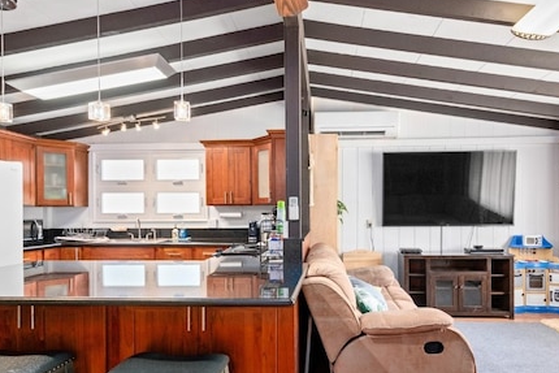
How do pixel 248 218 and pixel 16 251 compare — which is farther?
pixel 248 218

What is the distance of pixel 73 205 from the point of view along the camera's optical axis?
20.9 ft

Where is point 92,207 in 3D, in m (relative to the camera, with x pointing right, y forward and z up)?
(-2.70, 6.65, -0.32)

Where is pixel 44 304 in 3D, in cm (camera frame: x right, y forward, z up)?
(-100, 193, -51)

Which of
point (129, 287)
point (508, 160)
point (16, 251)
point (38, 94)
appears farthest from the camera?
point (508, 160)

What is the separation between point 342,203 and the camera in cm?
609

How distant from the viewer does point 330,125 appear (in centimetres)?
598

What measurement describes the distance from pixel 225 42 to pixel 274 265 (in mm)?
2229

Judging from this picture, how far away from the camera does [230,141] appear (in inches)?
242

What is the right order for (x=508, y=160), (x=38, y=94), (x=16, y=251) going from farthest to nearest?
(x=508, y=160)
(x=16, y=251)
(x=38, y=94)

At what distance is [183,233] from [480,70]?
4296 millimetres

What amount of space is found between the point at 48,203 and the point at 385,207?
448 centimetres

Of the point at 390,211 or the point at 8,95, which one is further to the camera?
the point at 390,211

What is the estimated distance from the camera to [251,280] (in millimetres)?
2391

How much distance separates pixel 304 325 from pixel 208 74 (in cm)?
311

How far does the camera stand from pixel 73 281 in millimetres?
2379

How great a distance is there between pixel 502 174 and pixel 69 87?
16.5 ft

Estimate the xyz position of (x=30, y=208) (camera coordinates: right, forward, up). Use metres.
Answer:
(-3.46, 6.44, -0.33)

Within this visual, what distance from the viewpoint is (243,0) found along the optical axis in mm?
3317

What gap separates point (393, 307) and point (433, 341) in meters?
0.95

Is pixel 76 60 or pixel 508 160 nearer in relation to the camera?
pixel 76 60

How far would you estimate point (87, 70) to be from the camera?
361cm

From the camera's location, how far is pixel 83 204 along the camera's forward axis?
6.56 m
